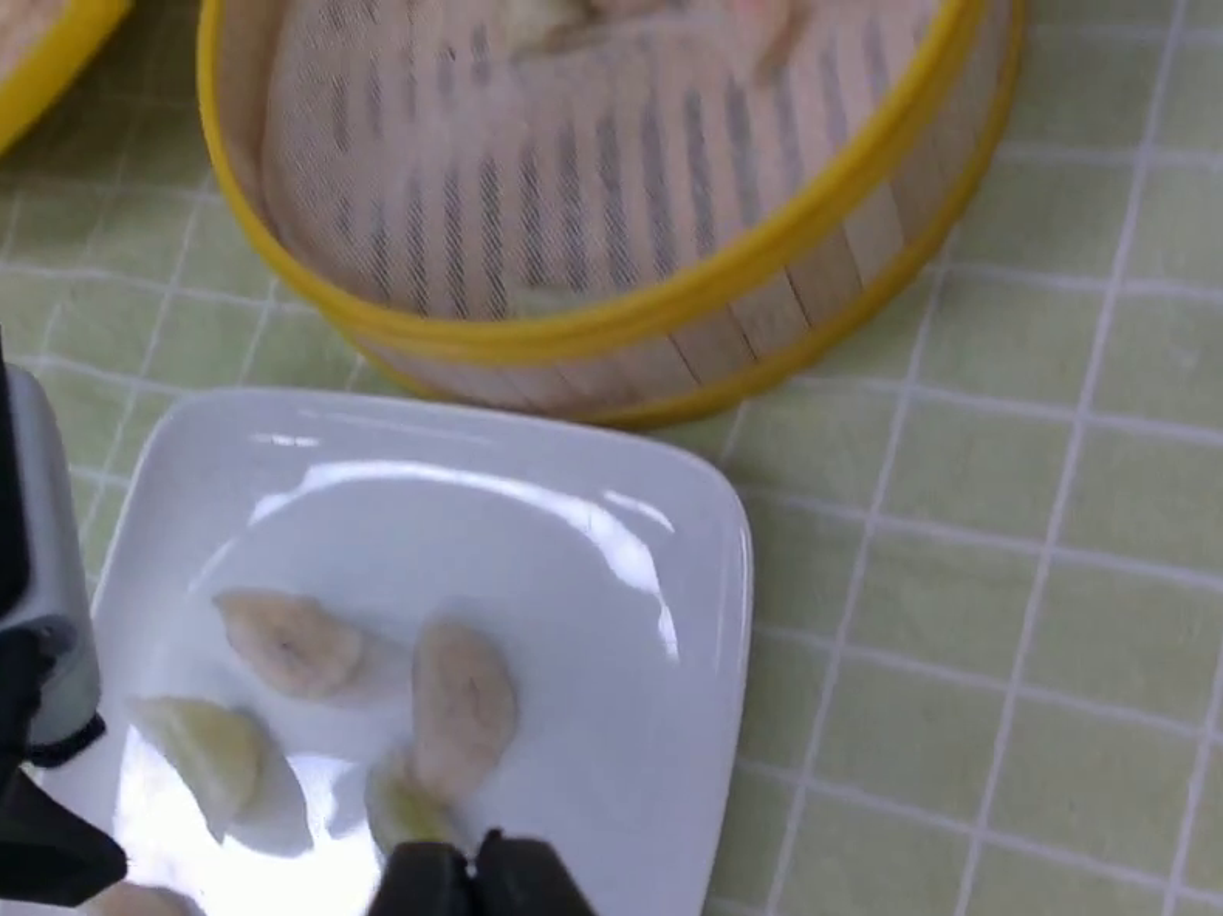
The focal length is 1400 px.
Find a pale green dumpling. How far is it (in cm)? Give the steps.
Pixel: (211, 737)
Opposite edges: (176, 771), (252, 718)
Size in pixels = sqrt((252 - 176)^2 + (771 - 718)^2) = 93 px
Actual size ≈ 3.2 cm
Depth = focal length * actual size / size in pixels = 1400 * 3.2 / 93 = 48.2 cm
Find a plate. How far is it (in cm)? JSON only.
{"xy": [403, 508], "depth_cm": 47.5}
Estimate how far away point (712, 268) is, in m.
0.377
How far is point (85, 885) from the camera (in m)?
0.368
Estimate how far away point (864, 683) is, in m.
0.404
